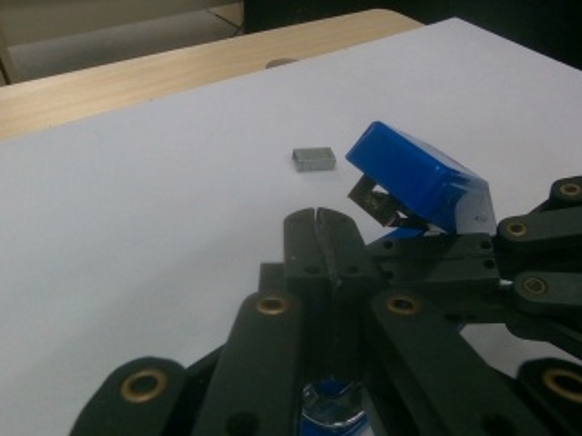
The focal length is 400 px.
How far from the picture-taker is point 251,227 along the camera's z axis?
0.200 meters

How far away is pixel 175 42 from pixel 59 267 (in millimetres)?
1399

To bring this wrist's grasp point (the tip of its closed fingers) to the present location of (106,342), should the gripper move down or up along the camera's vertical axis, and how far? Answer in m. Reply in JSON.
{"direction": "down", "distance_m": 0.040}

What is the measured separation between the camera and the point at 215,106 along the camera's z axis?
271 mm

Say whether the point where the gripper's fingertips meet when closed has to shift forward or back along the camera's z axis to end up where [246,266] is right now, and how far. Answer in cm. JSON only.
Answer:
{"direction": "forward", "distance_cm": 6.9}

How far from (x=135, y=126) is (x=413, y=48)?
0.927ft

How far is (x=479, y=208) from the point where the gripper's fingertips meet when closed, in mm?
52

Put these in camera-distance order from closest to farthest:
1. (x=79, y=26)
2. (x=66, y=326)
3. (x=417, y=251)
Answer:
(x=417, y=251)
(x=66, y=326)
(x=79, y=26)

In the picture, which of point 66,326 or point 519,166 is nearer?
point 66,326

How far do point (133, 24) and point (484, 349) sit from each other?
157.3cm

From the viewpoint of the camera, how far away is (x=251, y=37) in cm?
41.0

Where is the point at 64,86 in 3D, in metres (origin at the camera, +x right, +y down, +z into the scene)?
(-0.177, -0.103, 0.300)

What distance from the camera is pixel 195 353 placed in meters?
0.151

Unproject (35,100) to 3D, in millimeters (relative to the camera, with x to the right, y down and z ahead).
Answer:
(-188, -86, 281)

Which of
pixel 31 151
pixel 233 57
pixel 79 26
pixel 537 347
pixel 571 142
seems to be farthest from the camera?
pixel 79 26

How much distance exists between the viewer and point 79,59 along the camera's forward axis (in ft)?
3.954

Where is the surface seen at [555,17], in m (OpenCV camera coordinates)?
(0.387, -0.295, 0.589)

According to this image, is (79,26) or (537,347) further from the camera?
(79,26)

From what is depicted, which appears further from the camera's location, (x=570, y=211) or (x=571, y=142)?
(x=571, y=142)

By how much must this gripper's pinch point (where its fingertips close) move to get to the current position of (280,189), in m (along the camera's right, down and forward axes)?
(-0.011, -0.023, 0.108)

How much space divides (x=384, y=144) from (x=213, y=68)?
0.999 feet

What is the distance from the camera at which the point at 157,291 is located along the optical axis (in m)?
0.167

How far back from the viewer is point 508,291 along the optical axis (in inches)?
4.22

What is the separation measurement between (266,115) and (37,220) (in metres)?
0.155

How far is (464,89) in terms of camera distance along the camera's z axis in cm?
34.2

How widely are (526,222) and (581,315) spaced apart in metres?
0.029

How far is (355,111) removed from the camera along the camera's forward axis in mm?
292
